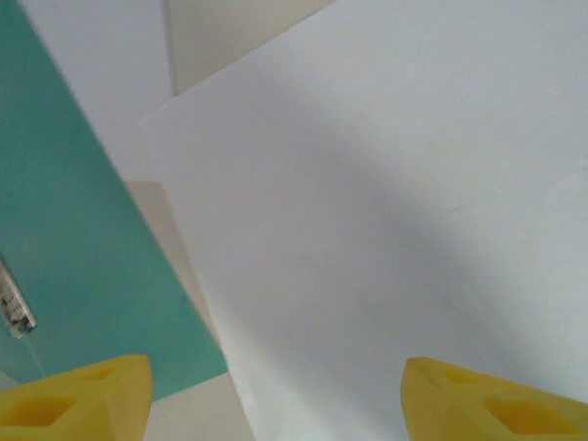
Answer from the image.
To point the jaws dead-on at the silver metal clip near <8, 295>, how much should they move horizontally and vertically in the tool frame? Left by 25.6 cm / down by 14.4 cm.
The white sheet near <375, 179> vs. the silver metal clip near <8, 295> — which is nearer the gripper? The white sheet.
